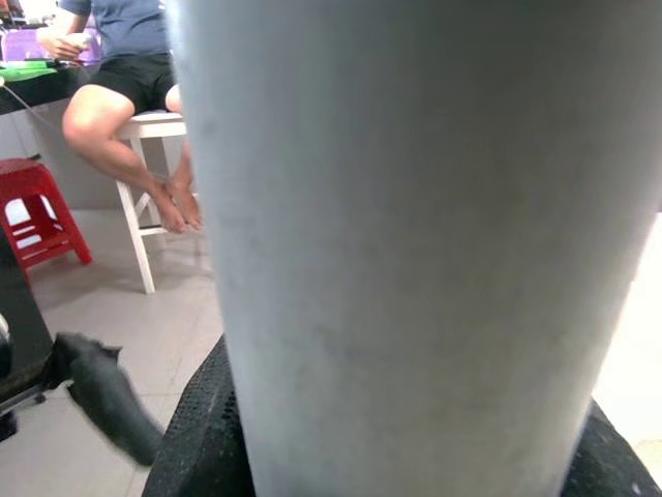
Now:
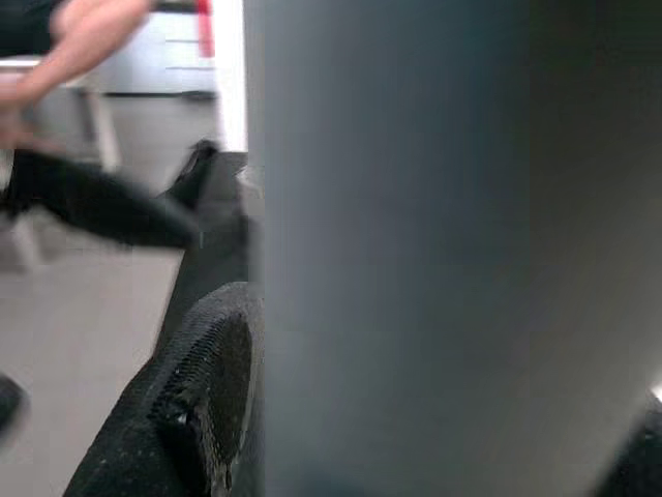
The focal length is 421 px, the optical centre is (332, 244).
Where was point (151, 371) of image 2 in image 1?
on the gripper
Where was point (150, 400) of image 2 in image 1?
on the gripper
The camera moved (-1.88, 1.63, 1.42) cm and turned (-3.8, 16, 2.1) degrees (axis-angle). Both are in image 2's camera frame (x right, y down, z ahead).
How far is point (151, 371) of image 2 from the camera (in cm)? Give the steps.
Same point in image 1: it moves with the camera, so can't triangulate
Depth by eye ≈ 6.7 cm
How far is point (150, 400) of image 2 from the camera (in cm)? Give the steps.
Same point in image 1: it moves with the camera, so can't triangulate
Depth by eye ≈ 6.2 cm
